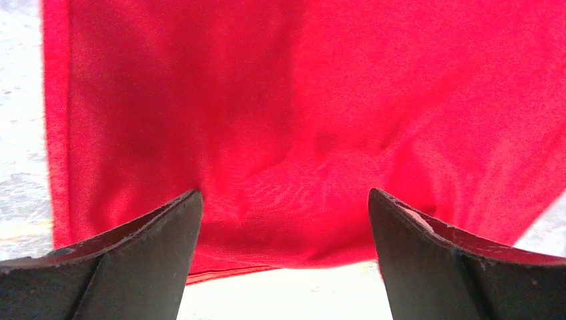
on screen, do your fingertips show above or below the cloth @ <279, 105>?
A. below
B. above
A
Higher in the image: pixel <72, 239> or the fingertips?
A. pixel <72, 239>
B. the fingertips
B
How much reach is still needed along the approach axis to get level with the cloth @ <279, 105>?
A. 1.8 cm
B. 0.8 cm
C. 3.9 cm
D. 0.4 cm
C
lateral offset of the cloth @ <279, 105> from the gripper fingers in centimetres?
left by 0.2 cm
